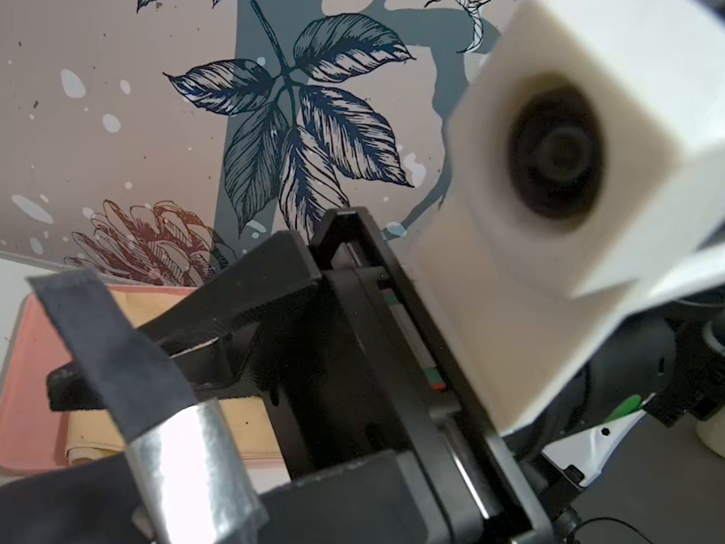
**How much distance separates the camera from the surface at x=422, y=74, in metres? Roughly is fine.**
0.59 metres.

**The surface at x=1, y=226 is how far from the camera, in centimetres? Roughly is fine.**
64 centimetres.

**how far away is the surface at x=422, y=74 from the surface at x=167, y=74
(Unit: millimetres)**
297 millimetres.

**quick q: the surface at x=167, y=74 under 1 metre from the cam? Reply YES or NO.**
YES.

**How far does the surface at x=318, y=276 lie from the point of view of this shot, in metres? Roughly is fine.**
0.14 metres.

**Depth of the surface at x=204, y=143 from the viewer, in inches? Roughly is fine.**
24 inches.

